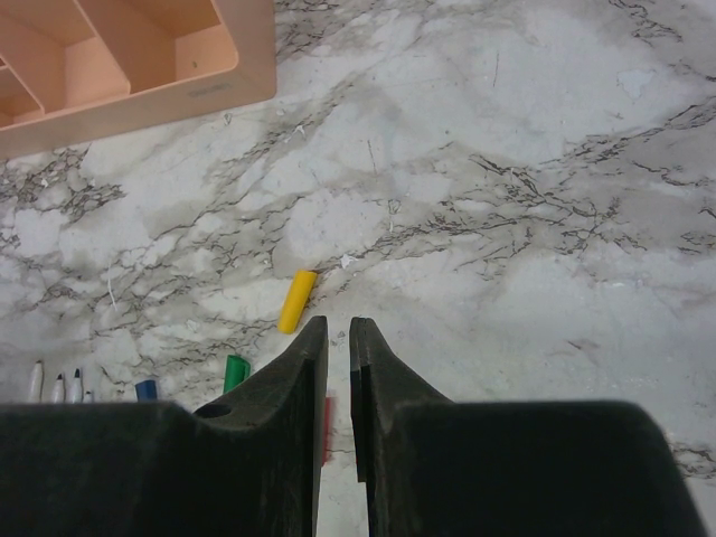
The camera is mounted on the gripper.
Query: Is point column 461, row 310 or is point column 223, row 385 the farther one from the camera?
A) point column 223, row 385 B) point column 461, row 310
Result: A
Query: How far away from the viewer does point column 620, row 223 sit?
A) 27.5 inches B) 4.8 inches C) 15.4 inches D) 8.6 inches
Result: D
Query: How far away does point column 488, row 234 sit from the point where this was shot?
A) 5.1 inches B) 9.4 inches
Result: B
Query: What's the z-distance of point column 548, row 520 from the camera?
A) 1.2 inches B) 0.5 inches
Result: A
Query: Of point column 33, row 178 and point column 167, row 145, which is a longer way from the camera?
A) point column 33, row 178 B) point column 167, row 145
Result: A
